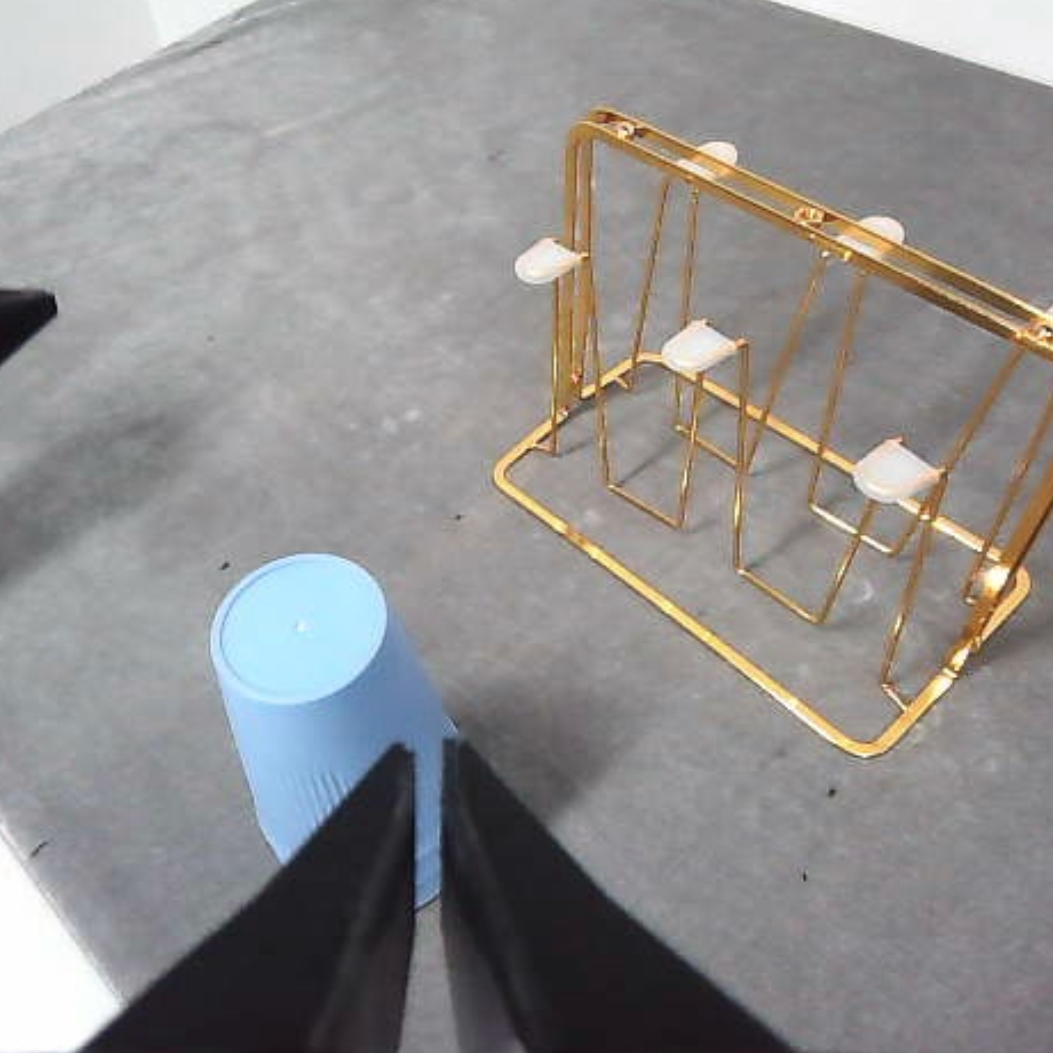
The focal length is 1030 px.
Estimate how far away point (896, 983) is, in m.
0.37
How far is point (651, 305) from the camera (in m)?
0.61
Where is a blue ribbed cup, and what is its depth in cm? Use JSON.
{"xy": [321, 676], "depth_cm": 31.3}
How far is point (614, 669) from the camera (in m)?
0.46
